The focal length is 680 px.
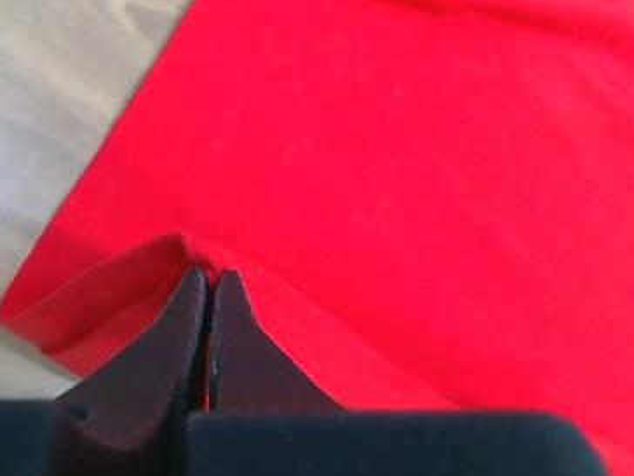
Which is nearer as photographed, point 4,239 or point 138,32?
point 4,239

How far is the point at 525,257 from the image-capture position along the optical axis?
1.139 ft

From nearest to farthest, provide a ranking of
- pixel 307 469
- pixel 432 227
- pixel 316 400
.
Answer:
pixel 307 469 < pixel 316 400 < pixel 432 227

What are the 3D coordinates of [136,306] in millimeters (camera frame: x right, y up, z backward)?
(-59, -22, -221)

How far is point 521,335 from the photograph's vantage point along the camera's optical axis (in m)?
0.344

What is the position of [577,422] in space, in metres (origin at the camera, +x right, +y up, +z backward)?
(0.131, -0.093, -0.366)

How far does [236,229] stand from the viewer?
0.257 m

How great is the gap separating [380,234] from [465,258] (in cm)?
5.1

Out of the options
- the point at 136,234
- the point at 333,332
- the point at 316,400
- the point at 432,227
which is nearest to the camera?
the point at 316,400

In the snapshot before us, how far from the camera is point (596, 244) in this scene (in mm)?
379

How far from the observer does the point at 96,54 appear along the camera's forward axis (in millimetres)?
227

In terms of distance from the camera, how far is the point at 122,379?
86mm

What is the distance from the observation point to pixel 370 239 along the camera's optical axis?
293 millimetres

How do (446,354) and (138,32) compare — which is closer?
(138,32)

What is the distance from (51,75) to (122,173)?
4.1 centimetres

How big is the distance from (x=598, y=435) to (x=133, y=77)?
0.297 meters

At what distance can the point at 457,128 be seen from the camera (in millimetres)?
321

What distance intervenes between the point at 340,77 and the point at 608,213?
0.610 feet

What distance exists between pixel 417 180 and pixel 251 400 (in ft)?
0.776

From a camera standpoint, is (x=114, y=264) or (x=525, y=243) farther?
(x=525, y=243)

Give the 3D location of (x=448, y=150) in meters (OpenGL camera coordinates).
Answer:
(0.059, 0.040, -0.319)

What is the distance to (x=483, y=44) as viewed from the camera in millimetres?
330

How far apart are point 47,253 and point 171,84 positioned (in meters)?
0.075
